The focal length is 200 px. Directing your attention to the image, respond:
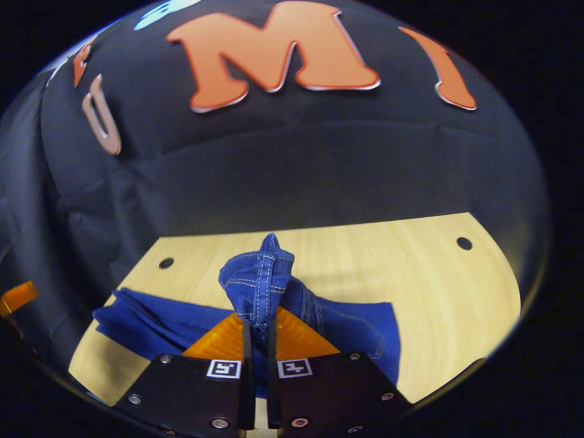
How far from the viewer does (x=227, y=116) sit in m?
0.35

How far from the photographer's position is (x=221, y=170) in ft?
1.39

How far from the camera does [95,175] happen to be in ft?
1.28

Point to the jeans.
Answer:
[257,286]

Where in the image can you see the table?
(412, 267)

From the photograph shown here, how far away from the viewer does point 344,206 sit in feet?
1.48

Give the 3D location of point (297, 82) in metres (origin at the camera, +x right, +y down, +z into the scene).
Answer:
(0.028, -0.312, 0.304)

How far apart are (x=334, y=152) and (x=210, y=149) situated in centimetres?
28.2

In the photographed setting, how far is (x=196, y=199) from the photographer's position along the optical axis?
460 mm

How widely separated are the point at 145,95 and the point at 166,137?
152 millimetres

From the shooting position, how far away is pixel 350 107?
13.34 inches

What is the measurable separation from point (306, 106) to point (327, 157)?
135 mm

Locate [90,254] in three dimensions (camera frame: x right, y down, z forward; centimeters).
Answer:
(-99.8, 20.4, 56.9)

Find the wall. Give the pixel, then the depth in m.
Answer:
(291, 158), 0.408 m

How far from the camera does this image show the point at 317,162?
0.41 metres

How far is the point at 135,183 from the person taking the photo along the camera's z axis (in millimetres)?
432

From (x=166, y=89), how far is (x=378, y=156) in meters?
0.51

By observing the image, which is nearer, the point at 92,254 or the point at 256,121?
the point at 256,121
